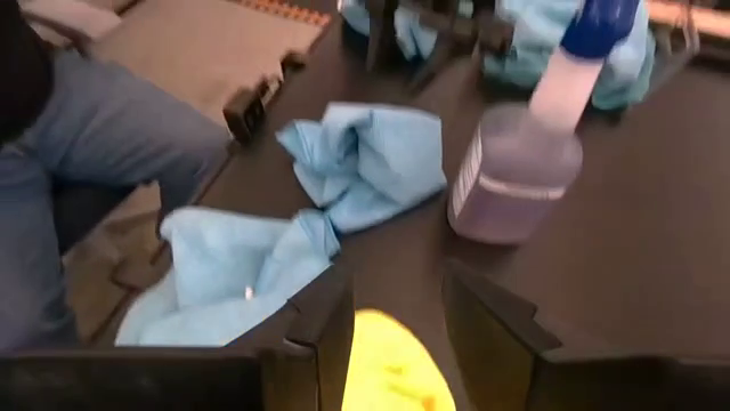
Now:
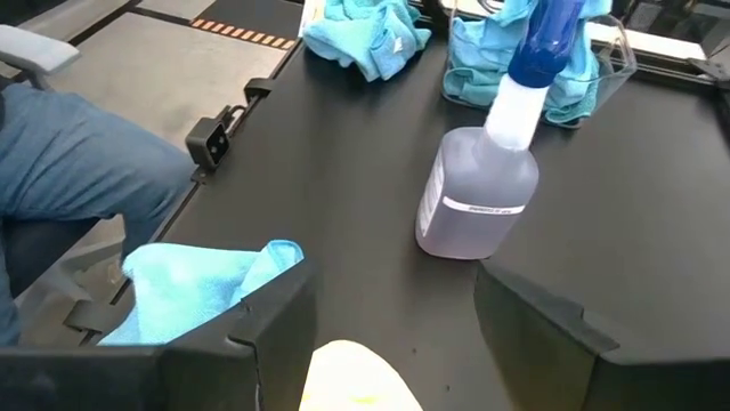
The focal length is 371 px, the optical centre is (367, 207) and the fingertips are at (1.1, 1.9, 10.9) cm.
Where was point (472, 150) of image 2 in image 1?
[514, 129]
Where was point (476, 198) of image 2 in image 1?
[514, 180]
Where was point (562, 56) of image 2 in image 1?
[624, 27]
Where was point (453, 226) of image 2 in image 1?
[487, 209]
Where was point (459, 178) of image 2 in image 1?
[497, 158]
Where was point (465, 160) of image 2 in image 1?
[506, 140]
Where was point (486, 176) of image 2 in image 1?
[526, 158]
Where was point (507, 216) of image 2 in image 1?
[544, 201]
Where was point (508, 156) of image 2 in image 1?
[552, 137]
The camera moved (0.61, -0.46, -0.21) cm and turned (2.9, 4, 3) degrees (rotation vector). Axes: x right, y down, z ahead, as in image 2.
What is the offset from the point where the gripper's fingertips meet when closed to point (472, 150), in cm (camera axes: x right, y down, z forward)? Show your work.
Match in image 1: (514, 129)
Lens distortion: small
With the camera's turn undone = (514, 129) rotated by (-2.9, -4, -3) degrees = (480, 143)
Disparity in x = 480 - 472 = 8 px, too small to triangulate
Depth: about 32.6 cm
Right of the camera = (x - centre x) * depth / focal length = (472 - 367) * 32.6 / 371 = 9.2 cm
Down from the camera = (y - centre y) * depth / focal length = (150 - 207) * 32.6 / 371 = -5.0 cm
From the fingertips = (right, down, depth) - fingertips = (9.2, -5.0, 32.6) - (1.1, 1.9, 10.9) = (8.1, -6.9, 21.7) cm
Between the fingers? no
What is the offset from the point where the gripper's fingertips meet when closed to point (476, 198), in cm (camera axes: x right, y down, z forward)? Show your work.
Match in image 1: (514, 180)
Lens distortion: small
With the camera's turn undone = (514, 180) rotated by (-2.9, -4, -3) degrees = (483, 192)
Disparity in x = 483 - 476 = 7 px, too small to triangulate
Depth: about 32.9 cm
Right of the camera = (x - centre x) * depth / focal length = (476 - 367) * 32.9 / 371 = 9.7 cm
Down from the camera = (y - centre y) * depth / focal length = (198 - 207) * 32.9 / 371 = -0.8 cm
From the fingertips = (right, down, depth) - fingertips = (9.7, -0.8, 32.9) - (1.1, 1.9, 10.9) = (8.6, -2.7, 22.0) cm
Between the fingers? no
